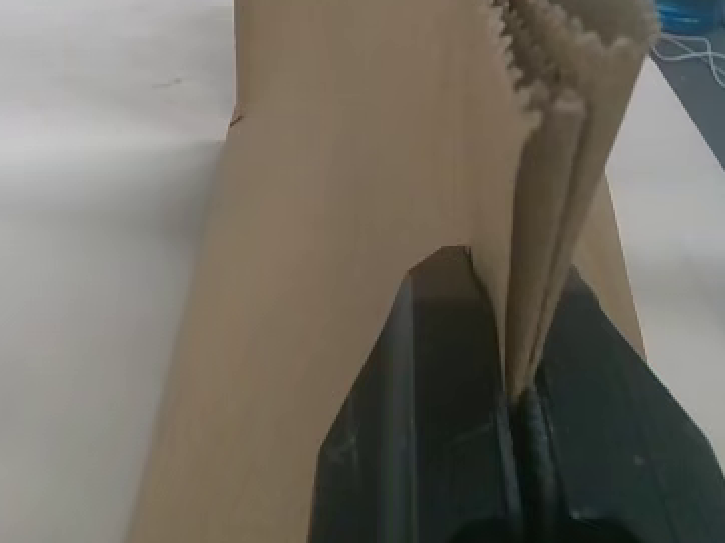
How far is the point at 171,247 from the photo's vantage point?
0.239 m

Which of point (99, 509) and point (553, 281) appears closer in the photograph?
point (553, 281)

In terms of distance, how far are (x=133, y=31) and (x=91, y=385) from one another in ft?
0.633

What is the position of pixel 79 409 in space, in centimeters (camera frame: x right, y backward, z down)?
(-6.8, -19.6, 3.3)

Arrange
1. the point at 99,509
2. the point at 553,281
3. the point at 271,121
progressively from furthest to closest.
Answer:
the point at 271,121 > the point at 99,509 > the point at 553,281

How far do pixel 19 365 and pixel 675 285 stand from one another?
18.2cm

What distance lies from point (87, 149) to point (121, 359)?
99 mm

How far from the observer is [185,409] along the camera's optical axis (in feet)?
0.627

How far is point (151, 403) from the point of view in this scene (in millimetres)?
197

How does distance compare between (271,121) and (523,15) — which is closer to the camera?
(523,15)

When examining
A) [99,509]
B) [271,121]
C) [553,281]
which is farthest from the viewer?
[271,121]

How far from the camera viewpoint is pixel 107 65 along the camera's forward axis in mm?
318

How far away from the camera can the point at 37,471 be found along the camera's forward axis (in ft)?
0.602

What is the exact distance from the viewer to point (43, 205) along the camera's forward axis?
0.827 ft

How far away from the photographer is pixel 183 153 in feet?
0.902

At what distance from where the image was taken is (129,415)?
0.639 ft

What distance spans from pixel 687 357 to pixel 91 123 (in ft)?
0.704

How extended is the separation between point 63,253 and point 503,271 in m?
0.196

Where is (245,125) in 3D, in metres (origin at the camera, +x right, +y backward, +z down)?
(-0.039, -0.264, -0.049)

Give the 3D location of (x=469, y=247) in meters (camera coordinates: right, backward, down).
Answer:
(0.011, -0.082, -0.003)

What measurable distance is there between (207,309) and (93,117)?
0.378ft

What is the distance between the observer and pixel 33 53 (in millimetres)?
324
